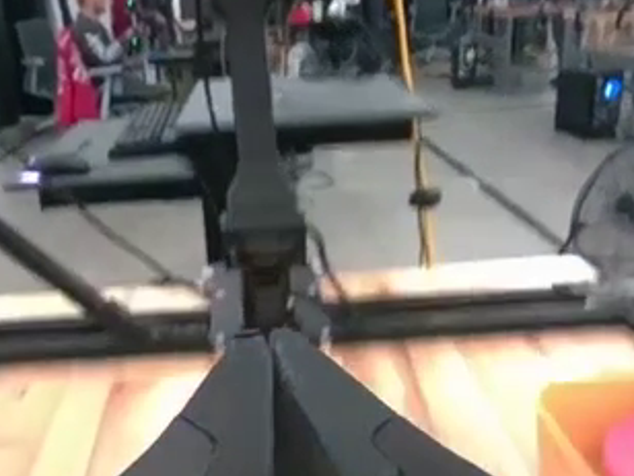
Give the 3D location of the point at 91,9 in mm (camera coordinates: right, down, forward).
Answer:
(-1641, -1666, 4665)

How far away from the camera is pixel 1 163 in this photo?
17.268 ft

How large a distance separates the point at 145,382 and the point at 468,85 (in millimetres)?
6105

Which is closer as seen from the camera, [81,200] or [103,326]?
[103,326]

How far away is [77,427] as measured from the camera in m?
0.572

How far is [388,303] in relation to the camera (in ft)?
2.521

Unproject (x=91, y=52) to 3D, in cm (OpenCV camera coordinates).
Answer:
(-161.2, -132.7, 458.3)

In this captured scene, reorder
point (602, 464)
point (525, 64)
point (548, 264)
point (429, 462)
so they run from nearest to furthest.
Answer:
point (429, 462) < point (602, 464) < point (548, 264) < point (525, 64)

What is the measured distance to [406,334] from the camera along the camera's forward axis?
0.723m

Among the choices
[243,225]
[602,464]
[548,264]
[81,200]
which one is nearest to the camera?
[602,464]

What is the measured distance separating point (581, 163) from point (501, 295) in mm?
4082

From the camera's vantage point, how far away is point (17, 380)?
2.115ft

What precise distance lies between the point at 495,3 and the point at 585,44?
2.488 ft

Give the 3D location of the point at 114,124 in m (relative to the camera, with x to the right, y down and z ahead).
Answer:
(-0.486, -0.271, 1.541)

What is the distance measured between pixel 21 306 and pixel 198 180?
46.1 centimetres

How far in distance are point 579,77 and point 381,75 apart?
4.121m

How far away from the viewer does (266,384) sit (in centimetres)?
8.3

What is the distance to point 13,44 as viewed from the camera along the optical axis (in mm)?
5147

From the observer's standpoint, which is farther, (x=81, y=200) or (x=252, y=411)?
(x=81, y=200)

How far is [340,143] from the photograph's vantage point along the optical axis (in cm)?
117.8

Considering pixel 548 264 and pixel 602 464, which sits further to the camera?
pixel 548 264

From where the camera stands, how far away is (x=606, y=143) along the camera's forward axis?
199.61 inches

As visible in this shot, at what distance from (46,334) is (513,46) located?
236.81 inches
